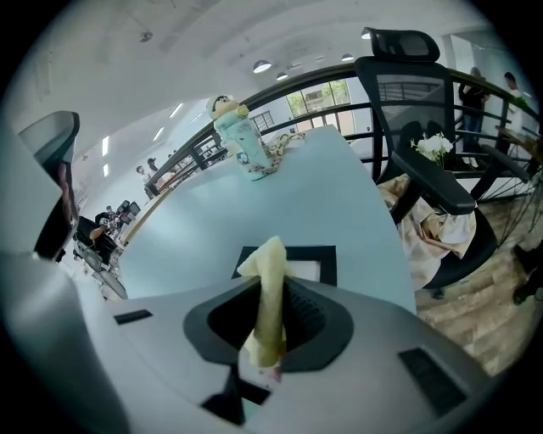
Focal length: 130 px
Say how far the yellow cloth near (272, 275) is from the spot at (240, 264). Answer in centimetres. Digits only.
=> 6.9
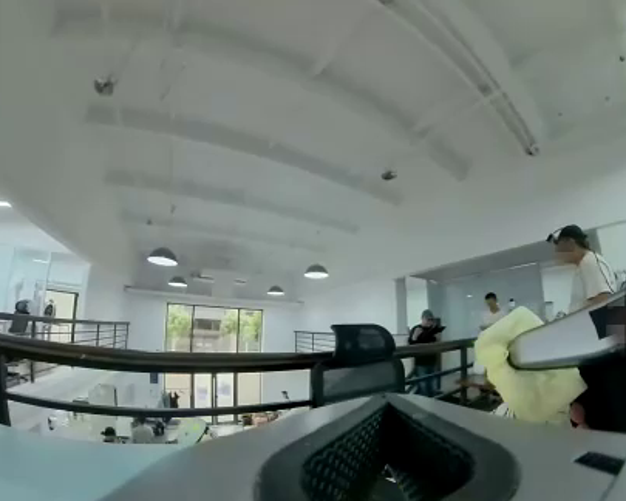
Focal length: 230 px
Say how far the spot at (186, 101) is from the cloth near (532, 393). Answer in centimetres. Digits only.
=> 369.3
